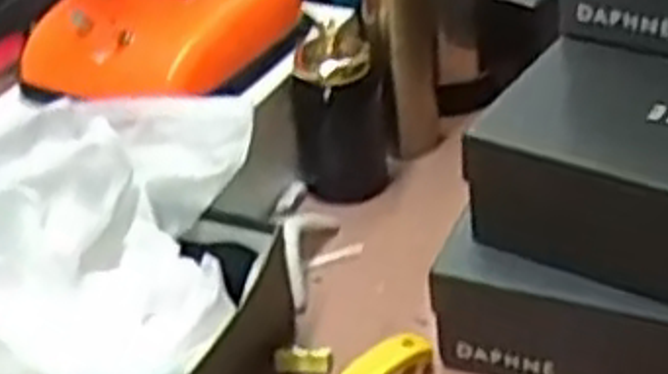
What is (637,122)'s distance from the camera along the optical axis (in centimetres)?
76.1

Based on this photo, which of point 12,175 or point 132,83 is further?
point 132,83

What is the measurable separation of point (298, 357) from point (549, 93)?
0.266 meters

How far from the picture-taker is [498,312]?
2.629ft

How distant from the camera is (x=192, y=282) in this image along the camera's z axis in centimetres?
82.3

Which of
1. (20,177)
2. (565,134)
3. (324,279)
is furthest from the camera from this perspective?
(324,279)

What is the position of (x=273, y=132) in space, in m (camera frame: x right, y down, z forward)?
(-0.051, -0.047, 0.995)

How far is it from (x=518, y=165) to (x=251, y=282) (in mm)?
224

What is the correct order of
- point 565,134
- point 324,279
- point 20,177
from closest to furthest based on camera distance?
1. point 565,134
2. point 20,177
3. point 324,279

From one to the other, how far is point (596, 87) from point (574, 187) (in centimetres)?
9.2

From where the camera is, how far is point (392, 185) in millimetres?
1055

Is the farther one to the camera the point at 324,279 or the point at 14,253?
the point at 324,279

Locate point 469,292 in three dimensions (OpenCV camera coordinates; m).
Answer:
(0.095, 0.074, 0.808)

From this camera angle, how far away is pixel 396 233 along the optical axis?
3.269ft

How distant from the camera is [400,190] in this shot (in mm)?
1046

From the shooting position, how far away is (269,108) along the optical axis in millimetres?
982

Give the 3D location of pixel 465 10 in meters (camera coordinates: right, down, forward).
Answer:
(0.132, -0.177, 1.155)

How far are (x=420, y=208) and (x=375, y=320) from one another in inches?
5.31

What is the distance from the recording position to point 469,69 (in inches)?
46.97

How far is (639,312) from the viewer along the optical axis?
753 mm

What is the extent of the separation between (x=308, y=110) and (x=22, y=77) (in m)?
0.245

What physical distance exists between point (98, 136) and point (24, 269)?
0.353 ft

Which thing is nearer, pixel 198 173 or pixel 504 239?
pixel 504 239
